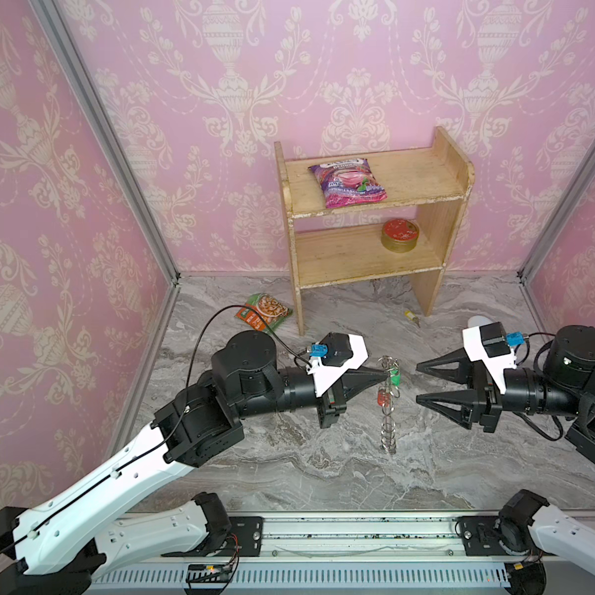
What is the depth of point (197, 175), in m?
1.003
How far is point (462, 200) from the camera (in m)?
0.810
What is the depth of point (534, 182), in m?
1.009
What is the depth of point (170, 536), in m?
0.571
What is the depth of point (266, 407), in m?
0.462
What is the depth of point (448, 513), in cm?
77.9
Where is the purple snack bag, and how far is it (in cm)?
(350, 182), 77.2 cm
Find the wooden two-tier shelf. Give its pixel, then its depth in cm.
(401, 214), 108.9 cm
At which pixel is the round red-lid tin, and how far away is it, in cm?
(400, 236), 98.0 cm
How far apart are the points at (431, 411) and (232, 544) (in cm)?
53.2
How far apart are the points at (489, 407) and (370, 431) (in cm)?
48.9
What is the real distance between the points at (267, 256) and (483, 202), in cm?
68.4
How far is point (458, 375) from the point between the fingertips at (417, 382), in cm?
6.6
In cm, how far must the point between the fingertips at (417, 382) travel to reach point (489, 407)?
10.1
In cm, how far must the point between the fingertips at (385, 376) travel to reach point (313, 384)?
11.1
